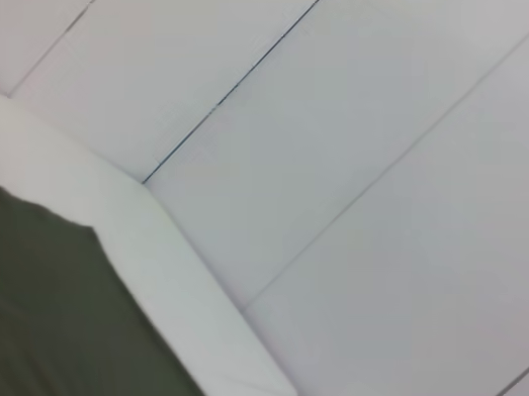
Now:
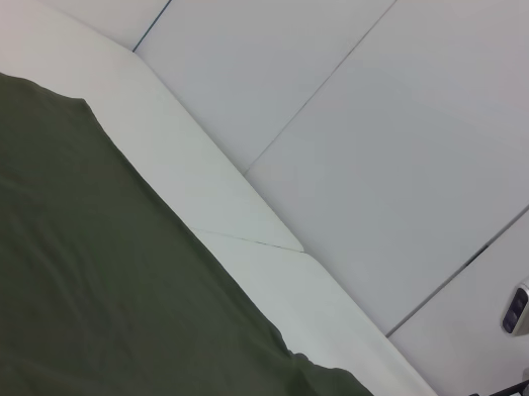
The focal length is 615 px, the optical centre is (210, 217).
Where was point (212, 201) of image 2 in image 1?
[208, 337]
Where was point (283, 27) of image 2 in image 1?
[288, 174]
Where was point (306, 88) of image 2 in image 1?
[307, 232]
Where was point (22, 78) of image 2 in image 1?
[36, 203]
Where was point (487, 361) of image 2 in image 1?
out of view
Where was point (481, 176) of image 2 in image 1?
[479, 335]
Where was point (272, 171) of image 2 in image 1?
[269, 310]
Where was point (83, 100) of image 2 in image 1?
[91, 228]
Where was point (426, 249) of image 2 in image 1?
out of view
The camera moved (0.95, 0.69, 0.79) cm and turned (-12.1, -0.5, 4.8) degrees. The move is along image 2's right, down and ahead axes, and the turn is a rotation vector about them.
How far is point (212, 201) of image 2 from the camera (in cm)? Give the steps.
Match in image 1: (208, 337)
Lens distortion: small
With the camera's turn undone = (208, 337) rotated by (12.1, 0.5, -4.8) degrees = (218, 205)
Disparity in x = 218 − 212 = 6 px, too small to triangulate
Estimated depth ≈ 89.9 cm
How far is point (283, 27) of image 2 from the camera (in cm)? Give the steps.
Match in image 1: (288, 174)
Lens distortion: small
With the camera's turn undone = (288, 174) rotated by (12.1, 0.5, -4.8) degrees = (287, 33)
Disparity in y = 33 − 27 = 6 px, too small to triangulate
Estimated depth ≈ 116.6 cm
